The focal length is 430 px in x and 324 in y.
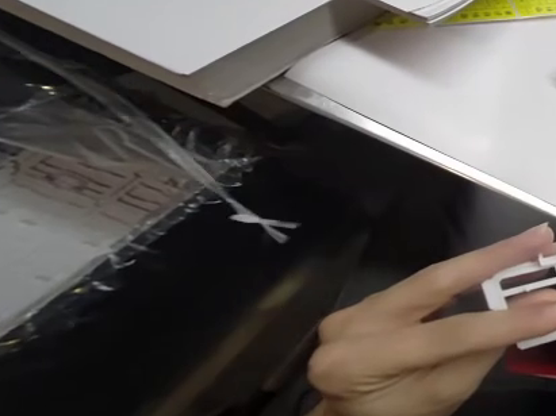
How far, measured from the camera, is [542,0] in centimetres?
26.4

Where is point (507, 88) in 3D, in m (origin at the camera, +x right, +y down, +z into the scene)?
(0.104, -0.094, 0.261)

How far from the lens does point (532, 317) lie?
0.17 metres

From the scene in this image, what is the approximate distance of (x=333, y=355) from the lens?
20.5 cm

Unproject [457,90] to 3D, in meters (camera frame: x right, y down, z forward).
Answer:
(0.076, -0.089, 0.269)

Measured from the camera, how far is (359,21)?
0.29 metres

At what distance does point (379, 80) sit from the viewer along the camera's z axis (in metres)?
0.28

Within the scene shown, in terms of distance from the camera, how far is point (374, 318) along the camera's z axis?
21.3cm

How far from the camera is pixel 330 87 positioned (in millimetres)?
290

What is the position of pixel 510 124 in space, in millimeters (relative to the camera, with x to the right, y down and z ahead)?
(103, -60, 255)

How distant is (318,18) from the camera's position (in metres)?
0.28

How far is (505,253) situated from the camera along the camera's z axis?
17.6cm
